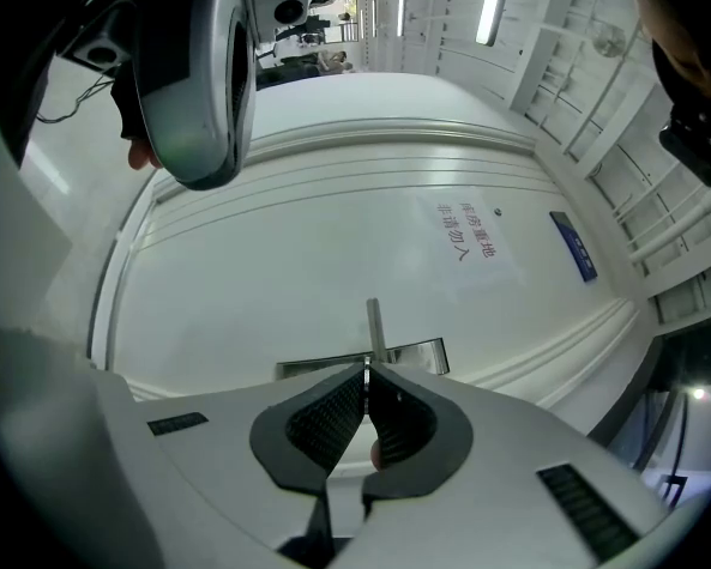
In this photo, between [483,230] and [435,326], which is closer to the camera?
[435,326]

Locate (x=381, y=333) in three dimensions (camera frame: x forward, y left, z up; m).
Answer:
(0.303, -0.045, -0.084)

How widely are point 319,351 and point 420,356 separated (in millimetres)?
197

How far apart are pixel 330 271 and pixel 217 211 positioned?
48.7 cm

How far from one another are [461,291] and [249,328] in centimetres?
48.0

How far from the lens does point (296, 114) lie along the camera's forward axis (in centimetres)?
68.1

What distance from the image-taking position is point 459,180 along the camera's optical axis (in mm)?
509

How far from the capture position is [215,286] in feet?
1.353

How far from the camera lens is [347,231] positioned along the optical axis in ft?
1.468

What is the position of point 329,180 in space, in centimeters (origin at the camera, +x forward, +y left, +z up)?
(52.5, 8.6, 33.1)

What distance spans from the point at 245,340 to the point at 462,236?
0.586m

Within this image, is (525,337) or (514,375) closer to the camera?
(514,375)

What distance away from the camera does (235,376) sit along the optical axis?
1.089 ft

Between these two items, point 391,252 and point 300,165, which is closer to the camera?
point 391,252

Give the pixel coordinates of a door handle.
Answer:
(372,327)

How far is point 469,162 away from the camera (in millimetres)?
551

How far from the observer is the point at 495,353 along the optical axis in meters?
0.320

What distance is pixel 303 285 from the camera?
1.314ft
